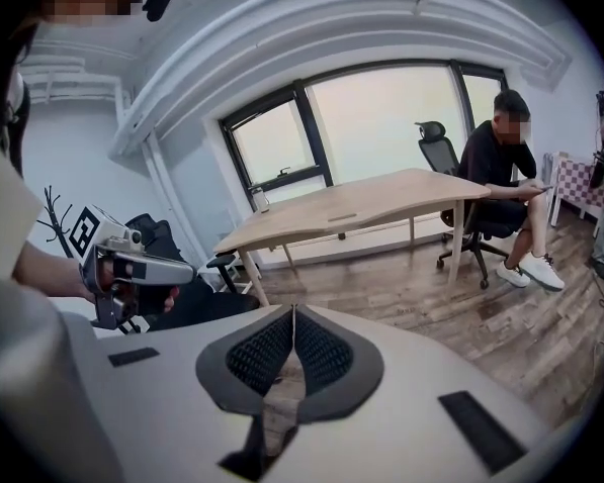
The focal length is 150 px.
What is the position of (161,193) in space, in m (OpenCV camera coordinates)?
(-1.571, -0.518, 1.289)

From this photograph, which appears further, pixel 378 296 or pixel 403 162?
pixel 403 162

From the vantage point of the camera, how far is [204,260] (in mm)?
1714

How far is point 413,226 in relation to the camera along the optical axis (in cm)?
119.6

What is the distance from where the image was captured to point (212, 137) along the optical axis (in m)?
1.174

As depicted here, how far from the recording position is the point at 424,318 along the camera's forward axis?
74.9cm

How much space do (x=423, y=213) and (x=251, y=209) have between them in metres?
1.635

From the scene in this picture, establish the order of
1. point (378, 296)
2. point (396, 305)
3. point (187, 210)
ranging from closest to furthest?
point (396, 305), point (378, 296), point (187, 210)

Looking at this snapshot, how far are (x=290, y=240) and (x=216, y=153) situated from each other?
1.263 metres

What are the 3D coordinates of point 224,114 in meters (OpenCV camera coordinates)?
(-0.792, -1.288, 1.163)

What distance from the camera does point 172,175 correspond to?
135.3cm

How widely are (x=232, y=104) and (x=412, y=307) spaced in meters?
2.194

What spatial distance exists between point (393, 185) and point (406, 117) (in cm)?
100.5

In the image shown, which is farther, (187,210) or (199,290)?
(187,210)

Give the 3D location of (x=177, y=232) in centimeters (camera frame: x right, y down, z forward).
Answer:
(-144.2, -8.3, 147.8)

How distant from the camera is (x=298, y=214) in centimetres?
82.3

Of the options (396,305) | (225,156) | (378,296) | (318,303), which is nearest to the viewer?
(396,305)

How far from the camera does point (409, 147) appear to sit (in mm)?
1170

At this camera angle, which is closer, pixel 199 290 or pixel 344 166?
pixel 199 290

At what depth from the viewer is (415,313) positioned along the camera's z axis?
0.803m

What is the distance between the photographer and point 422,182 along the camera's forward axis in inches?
26.71

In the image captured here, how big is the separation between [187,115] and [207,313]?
1785mm

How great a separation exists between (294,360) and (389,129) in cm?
199.9
